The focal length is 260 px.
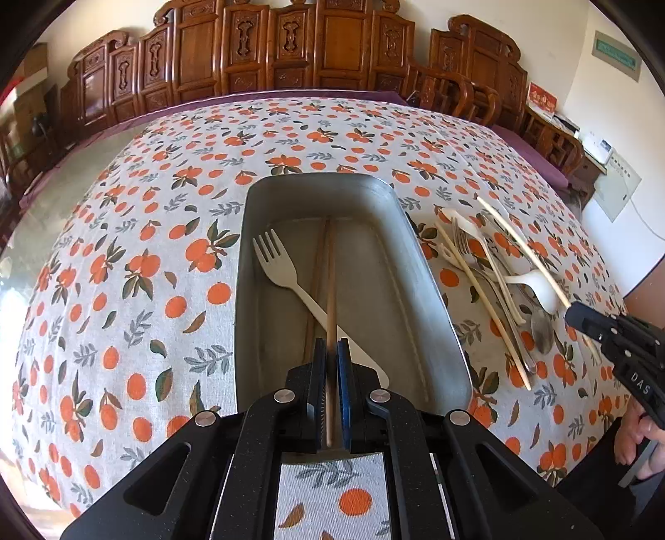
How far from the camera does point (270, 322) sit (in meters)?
0.186

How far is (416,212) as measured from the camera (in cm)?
27.6

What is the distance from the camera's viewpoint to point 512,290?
0.742 feet

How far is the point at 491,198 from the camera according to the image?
32.4cm

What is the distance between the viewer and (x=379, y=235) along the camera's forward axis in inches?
9.40

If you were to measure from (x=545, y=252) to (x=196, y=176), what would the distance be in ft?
1.648

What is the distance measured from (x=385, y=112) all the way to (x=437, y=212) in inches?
14.58

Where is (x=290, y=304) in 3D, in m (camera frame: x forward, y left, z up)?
(0.196, 0.032, -0.017)

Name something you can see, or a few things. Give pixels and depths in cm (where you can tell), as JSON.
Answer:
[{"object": "brown wooden chopstick", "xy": [331, 291]}, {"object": "cream plastic fork", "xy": [287, 270], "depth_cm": 20.3}, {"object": "grey metal rectangular tray", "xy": [420, 266], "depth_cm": 16.8}]

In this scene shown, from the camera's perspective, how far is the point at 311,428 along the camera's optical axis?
0.068m

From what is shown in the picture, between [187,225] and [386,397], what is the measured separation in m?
0.256

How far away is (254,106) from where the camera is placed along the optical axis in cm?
46.3

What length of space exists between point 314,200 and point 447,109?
2.757 feet

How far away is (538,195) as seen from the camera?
0.375 m

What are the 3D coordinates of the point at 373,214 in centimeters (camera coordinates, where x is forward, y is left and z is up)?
(24.0, -4.0, 6.6)

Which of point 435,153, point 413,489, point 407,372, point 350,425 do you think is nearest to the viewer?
point 413,489

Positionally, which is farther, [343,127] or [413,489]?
[343,127]

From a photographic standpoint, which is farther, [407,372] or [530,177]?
[530,177]
